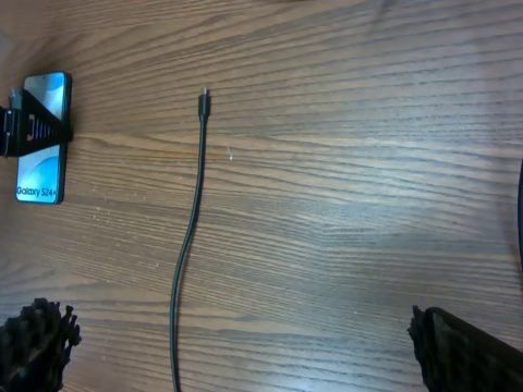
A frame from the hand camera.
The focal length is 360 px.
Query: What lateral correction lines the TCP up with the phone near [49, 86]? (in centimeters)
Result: left: 23.8 cm
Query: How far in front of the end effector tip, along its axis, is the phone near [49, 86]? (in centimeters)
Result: 35.8 cm
